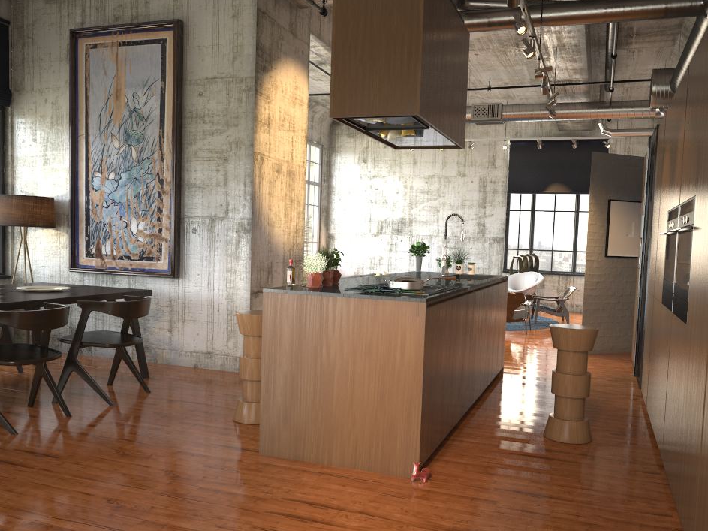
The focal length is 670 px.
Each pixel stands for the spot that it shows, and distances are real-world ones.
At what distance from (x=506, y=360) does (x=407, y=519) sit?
232 inches

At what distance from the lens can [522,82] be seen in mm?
14887

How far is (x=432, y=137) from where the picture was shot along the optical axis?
5.60 meters

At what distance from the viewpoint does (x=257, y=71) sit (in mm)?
7907

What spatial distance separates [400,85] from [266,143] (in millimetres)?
3859

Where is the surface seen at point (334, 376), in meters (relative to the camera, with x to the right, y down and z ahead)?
(-0.14, 0.80, 4.76)

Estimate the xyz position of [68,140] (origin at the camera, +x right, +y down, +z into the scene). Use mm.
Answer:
(-3748, -1635, 8842)

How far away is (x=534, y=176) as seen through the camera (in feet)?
57.7

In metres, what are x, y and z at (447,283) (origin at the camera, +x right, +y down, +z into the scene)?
(0.90, 0.17, 6.39)

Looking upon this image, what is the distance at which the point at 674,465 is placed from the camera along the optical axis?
13.8ft

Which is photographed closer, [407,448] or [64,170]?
[407,448]

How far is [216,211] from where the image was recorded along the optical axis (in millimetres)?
8095

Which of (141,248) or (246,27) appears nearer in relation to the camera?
(246,27)

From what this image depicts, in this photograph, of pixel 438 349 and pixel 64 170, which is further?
pixel 64 170

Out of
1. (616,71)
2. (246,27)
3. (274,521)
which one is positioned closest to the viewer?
(274,521)

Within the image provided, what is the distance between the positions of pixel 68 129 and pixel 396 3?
19.2ft

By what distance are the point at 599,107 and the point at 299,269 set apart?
291 inches

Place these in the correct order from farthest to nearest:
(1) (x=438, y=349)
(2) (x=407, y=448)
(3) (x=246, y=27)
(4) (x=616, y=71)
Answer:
(4) (x=616, y=71) → (3) (x=246, y=27) → (1) (x=438, y=349) → (2) (x=407, y=448)

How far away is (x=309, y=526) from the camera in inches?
148

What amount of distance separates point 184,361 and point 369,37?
5.08m

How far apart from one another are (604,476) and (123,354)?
484 centimetres

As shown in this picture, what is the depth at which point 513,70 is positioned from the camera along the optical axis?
45.6ft

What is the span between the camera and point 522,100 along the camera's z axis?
54.6 feet
